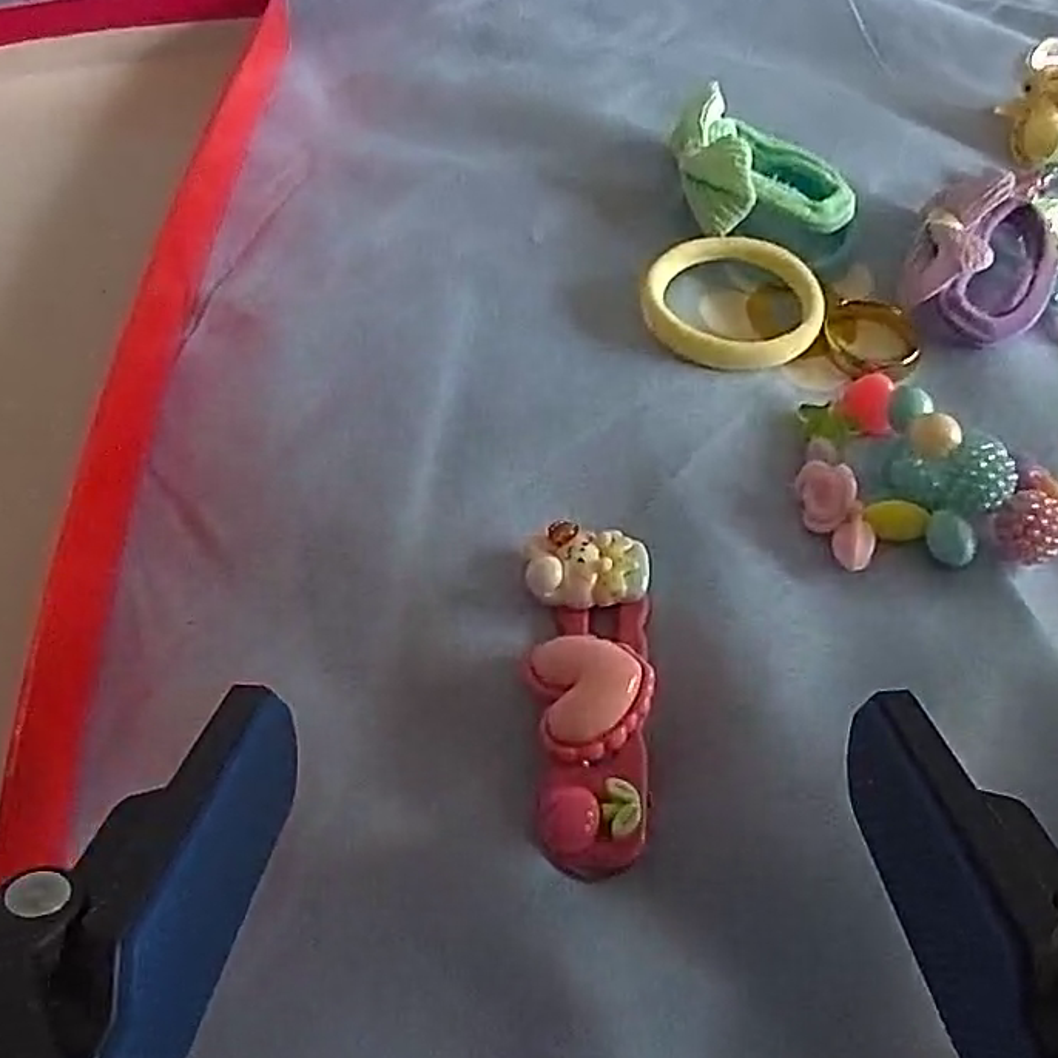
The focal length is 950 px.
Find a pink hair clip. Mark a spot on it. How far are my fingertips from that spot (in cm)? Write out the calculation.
Where the fingertips would meet: pixel (570, 706), depth ≈ 13.1 cm
Pink hair clip: pixel (594, 680), depth ≈ 13.9 cm
Forward = object depth - fingertip depth = 13.9 - 13.1 = 0.8 cm
Right of the fingertips ≈ 0.4 cm
Down from the fingertips ≈ -0.2 cm
Distance = √(forward² + right² + down²) = √(0.8² + 0.4² + (-0.2)²) = 0.9 cm
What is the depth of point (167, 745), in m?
0.144
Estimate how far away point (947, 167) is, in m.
0.238
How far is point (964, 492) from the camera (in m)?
0.156
